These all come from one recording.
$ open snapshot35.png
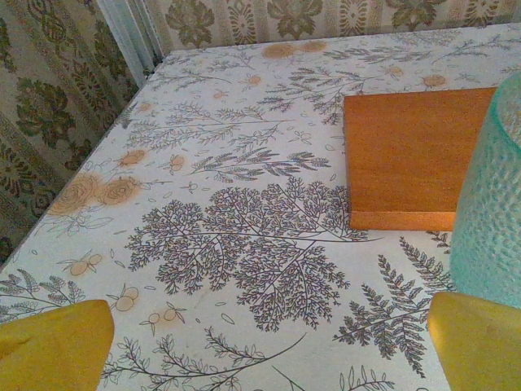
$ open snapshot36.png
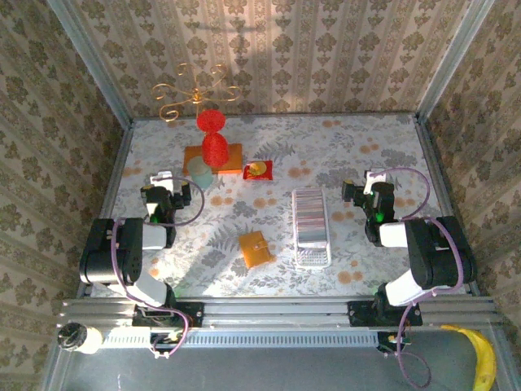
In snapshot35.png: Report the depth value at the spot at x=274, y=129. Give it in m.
0.270 metres

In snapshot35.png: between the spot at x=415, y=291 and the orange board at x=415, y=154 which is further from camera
the orange board at x=415, y=154

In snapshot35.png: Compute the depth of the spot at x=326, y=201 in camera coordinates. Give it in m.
0.210 metres

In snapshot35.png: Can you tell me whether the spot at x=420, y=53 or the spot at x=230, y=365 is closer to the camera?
the spot at x=230, y=365

